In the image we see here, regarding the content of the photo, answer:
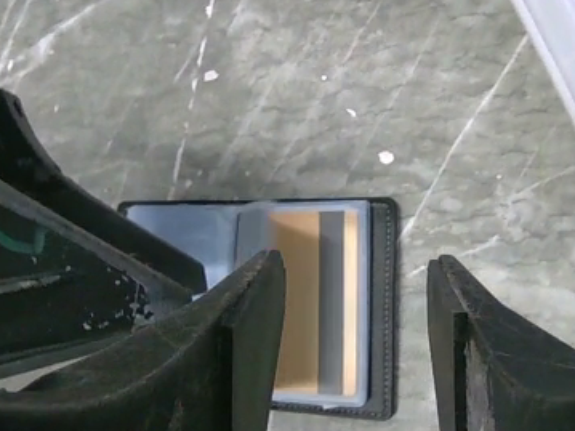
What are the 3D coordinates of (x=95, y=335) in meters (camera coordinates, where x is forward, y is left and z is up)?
(0.200, 0.057, -0.036)

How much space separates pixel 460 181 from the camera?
0.288 meters

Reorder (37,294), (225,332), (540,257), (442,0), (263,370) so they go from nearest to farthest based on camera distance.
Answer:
(225,332) → (263,370) → (37,294) → (540,257) → (442,0)

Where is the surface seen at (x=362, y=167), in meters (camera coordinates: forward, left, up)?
(0.310, -0.038, 0.024)

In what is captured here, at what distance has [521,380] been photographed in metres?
0.069

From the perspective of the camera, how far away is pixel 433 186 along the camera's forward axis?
29.4 centimetres

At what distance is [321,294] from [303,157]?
0.233 ft

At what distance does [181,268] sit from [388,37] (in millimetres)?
149

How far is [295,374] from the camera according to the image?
302mm

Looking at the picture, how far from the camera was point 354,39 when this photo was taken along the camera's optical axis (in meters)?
0.317

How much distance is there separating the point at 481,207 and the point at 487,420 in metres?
0.233

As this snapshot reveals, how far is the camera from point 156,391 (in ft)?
0.242

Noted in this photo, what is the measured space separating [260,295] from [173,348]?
1.19 inches

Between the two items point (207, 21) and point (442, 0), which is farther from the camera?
point (207, 21)

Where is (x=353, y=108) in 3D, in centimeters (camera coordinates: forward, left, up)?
(31.4, -3.3, 5.4)

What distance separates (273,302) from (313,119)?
200 millimetres

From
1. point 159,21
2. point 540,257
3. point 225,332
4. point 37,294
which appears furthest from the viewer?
point 159,21

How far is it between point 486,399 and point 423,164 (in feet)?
0.797

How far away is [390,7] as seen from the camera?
31.1 centimetres

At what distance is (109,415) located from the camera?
0.057m

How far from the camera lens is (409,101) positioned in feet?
0.991

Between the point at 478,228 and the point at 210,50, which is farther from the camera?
the point at 210,50

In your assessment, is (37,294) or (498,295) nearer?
(37,294)
